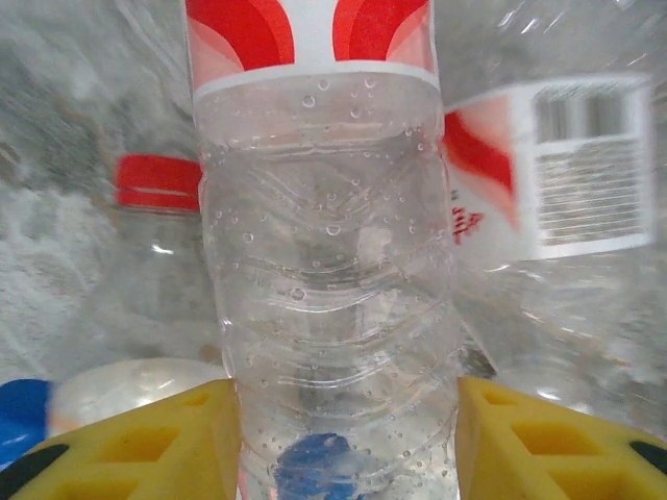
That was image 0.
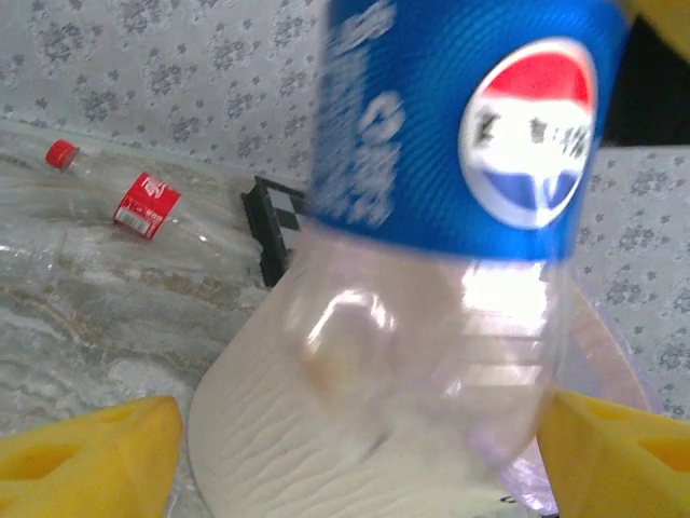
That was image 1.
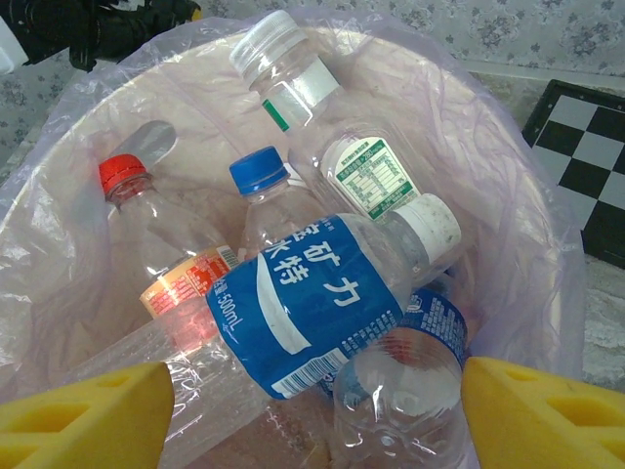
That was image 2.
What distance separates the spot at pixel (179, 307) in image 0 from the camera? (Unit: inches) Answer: 7.1
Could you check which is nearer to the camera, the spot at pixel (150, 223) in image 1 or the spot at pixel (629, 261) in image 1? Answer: spot at pixel (150, 223) in image 1
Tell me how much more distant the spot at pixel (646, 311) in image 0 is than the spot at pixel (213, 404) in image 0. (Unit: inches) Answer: 3.8
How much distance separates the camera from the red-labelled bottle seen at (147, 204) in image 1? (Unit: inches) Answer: 17.6
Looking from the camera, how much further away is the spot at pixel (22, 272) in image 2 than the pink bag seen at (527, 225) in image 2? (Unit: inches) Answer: 1.9
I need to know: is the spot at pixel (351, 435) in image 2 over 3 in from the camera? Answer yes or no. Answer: yes
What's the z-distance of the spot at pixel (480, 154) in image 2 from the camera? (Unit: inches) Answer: 6.8
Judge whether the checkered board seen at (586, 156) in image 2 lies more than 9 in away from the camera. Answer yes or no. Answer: yes
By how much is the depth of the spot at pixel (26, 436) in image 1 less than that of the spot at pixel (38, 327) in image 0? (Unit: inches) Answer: 4.4
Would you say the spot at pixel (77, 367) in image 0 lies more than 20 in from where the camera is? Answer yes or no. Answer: no
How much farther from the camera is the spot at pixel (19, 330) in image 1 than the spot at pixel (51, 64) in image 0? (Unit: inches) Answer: 6.6
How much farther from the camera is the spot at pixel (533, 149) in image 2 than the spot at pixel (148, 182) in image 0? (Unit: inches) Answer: 10.1
